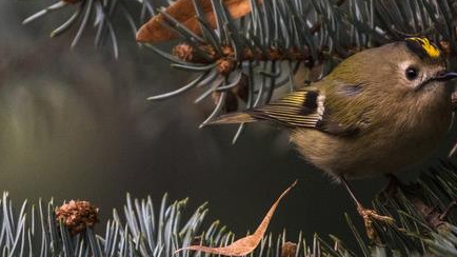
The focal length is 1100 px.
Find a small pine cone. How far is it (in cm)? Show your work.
Pixel: (77, 216)
Edges: (56, 215), (97, 216)
Span in pixels = √((97 − 56)² + (216 − 215)²) = 41 px
True span ≈ 1.4 cm
Depth = focal length × true span / span in pixels = 1100 × 1.4 / 41 = 37.6 cm
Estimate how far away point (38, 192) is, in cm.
37.5
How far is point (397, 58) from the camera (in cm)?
39.6
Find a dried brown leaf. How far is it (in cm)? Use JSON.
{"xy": [189, 11], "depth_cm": 38.3}
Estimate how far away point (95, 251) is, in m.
0.373
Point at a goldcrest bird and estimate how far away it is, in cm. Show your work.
Pixel: (368, 114)
Edges: (214, 122), (456, 76)
Span in pixels = √((456 − 214)² + (122 − 76)²) = 246 px
True span ≈ 9.1 cm
Depth = focal length × true span / span in pixels = 1100 × 9.1 / 246 = 40.7 cm
